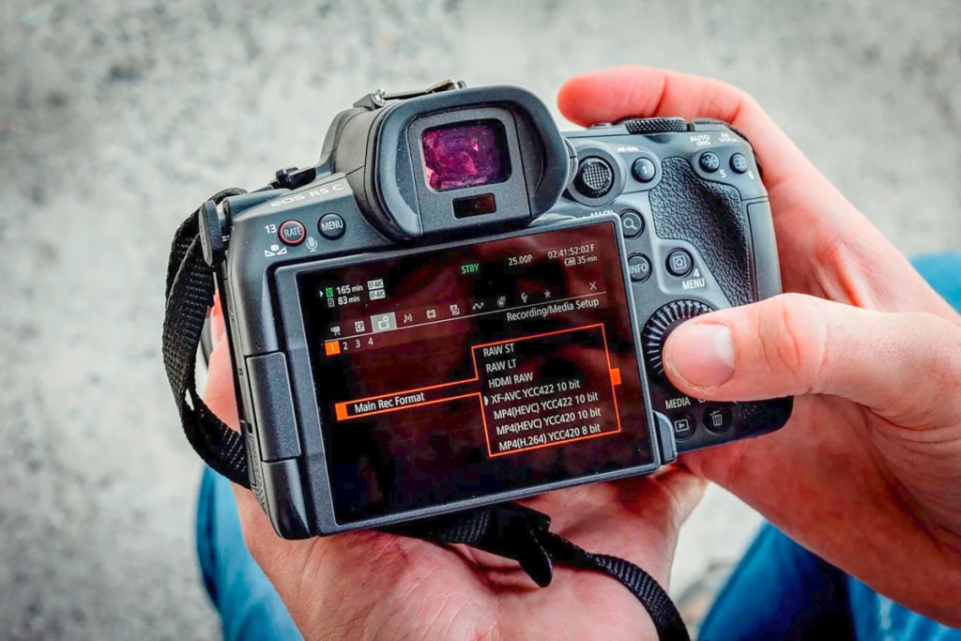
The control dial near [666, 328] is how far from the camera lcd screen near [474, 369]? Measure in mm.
50 mm
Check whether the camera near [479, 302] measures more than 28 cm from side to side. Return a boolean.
false
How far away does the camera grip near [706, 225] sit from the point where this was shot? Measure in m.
0.341 m
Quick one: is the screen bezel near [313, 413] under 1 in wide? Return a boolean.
false
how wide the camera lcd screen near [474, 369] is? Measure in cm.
7.7 cm
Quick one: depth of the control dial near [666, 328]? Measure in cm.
33.2 cm
